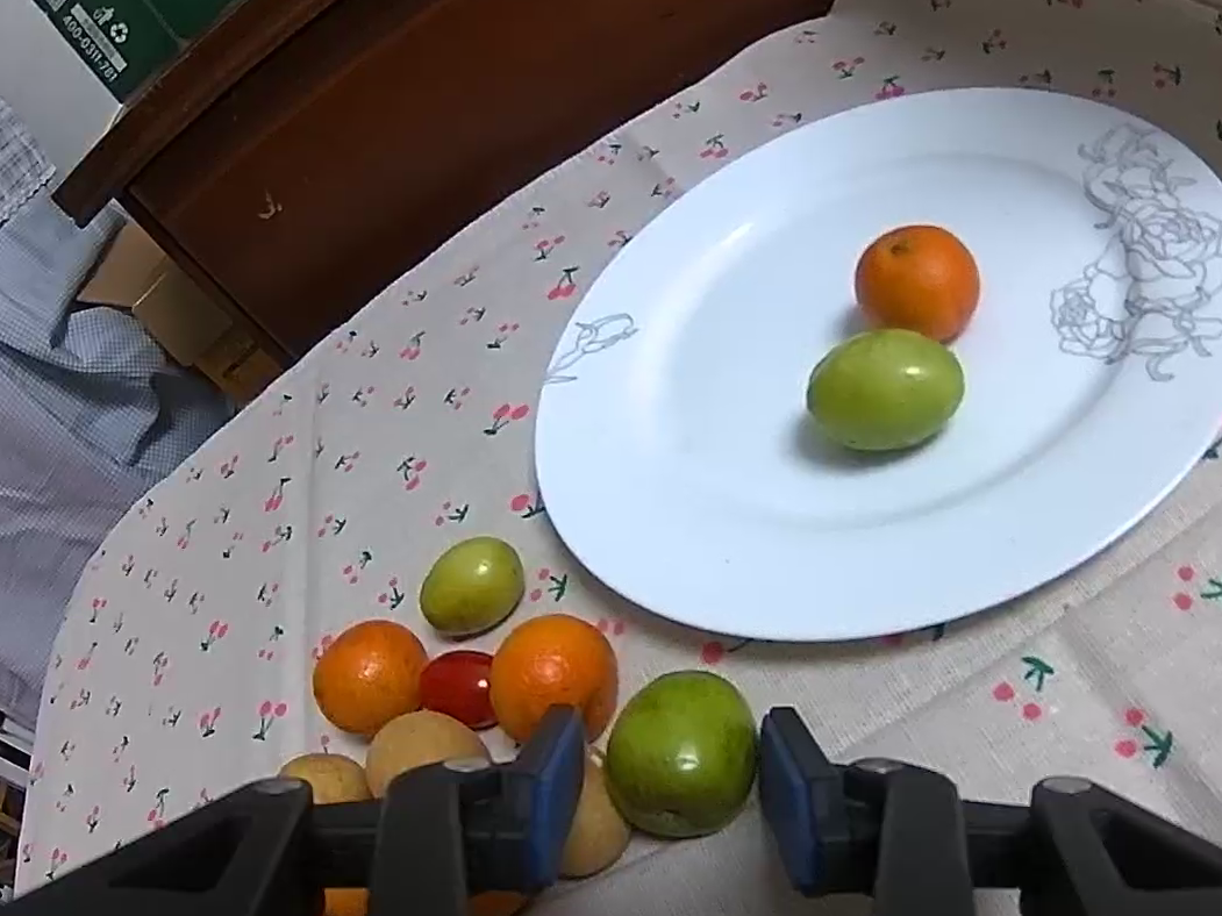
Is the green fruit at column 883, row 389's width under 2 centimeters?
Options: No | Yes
No
